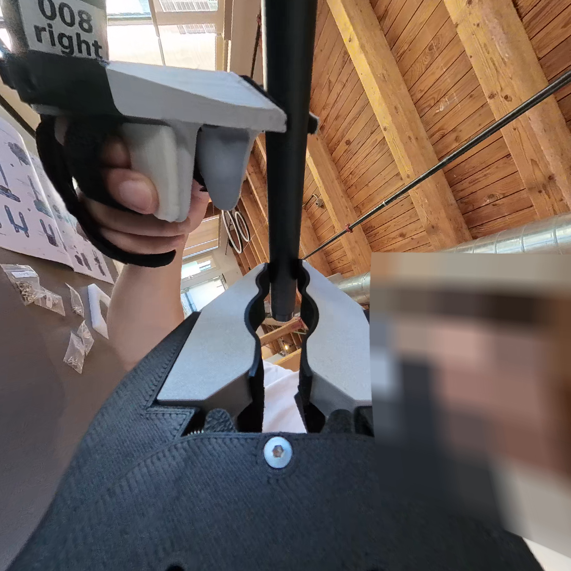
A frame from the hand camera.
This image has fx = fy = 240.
farthest of the spot at (492, 4) and the spot at (473, 151)	The spot at (473, 151).
farthest of the spot at (486, 191) and the spot at (556, 17)	The spot at (486, 191).
farthest of the spot at (273, 52) and the spot at (449, 48)	The spot at (449, 48).
